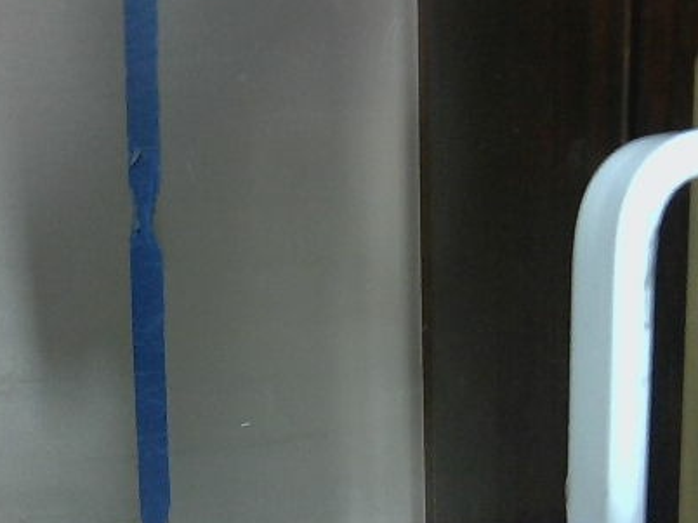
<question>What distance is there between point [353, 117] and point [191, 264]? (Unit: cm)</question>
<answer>7.5 centimetres</answer>
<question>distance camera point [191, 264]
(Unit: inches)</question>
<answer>10.4 inches</answer>
